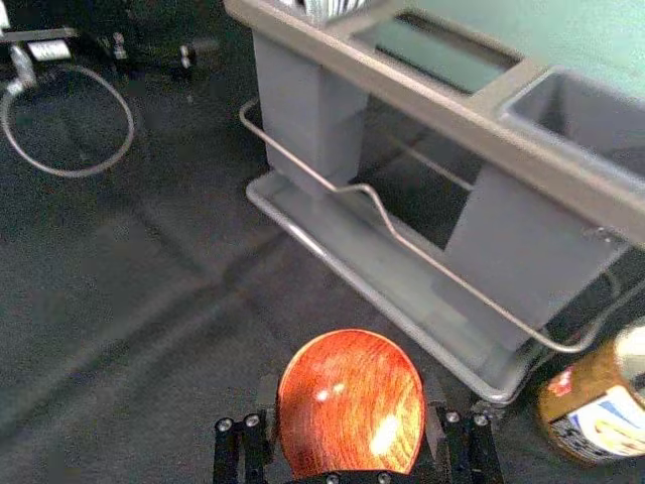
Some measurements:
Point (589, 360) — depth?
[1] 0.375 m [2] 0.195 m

2

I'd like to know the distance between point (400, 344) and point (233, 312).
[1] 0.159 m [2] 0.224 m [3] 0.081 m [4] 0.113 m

4

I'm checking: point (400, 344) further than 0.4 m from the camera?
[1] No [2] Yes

1

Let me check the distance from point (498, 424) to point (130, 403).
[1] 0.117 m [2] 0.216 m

2

